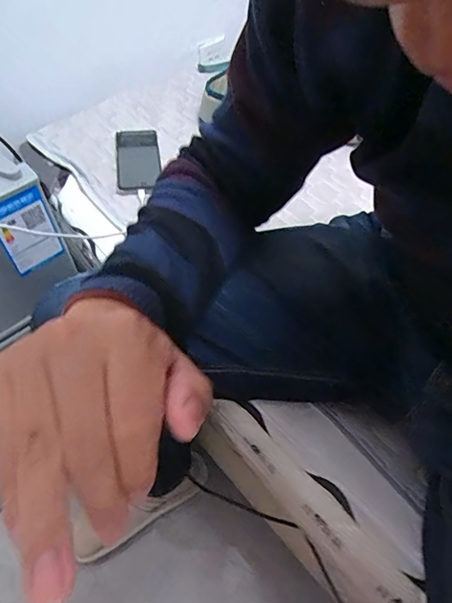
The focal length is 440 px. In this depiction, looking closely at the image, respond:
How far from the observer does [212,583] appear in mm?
838

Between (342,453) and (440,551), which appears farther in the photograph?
(342,453)

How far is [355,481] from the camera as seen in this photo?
0.45 metres

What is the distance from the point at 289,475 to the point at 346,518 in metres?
0.07

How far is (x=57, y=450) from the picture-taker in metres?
0.17

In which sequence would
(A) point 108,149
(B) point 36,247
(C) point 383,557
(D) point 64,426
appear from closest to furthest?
(D) point 64,426 < (C) point 383,557 < (B) point 36,247 < (A) point 108,149

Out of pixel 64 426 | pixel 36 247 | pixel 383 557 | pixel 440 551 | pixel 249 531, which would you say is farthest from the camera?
pixel 249 531

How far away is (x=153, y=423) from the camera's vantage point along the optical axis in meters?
0.19

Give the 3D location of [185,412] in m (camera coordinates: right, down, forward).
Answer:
(-0.018, 0.049, 0.191)

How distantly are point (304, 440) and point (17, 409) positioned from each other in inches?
14.33

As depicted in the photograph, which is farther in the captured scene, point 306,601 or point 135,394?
point 306,601

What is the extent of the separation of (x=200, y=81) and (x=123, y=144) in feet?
1.00

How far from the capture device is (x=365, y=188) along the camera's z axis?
29.15 inches

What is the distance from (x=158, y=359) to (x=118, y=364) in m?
0.02

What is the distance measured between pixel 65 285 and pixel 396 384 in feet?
1.17

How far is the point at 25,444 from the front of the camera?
177 mm

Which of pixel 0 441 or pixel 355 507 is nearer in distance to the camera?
pixel 0 441

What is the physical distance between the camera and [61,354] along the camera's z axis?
0.632 feet

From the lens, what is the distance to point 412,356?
1.274 ft

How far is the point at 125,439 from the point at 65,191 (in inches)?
25.25

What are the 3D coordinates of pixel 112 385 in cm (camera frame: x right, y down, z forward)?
(-5.0, 3.6, 19.0)

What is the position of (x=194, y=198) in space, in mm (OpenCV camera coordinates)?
(-28, -90, 381)

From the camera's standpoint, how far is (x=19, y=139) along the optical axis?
0.80 meters
